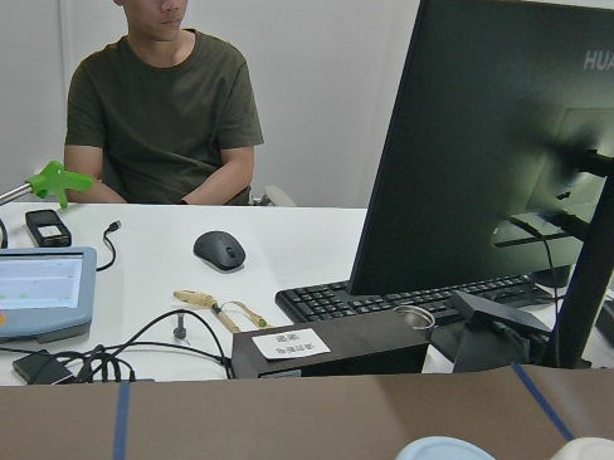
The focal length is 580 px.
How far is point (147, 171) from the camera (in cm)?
147.0
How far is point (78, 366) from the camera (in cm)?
71.7
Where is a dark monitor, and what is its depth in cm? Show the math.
Position in the image: (513, 86)
Edge pixels: (477, 279), (547, 4)
Size in the image = sqrt((547 - 477)^2 + (279 - 4)^2) = 284 px
Actual size: about 30.8 cm
Distance from the camera = focal length * actual size / size in the image = 580 * 30.8 / 284 = 62.9 cm
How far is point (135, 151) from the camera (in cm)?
144.2
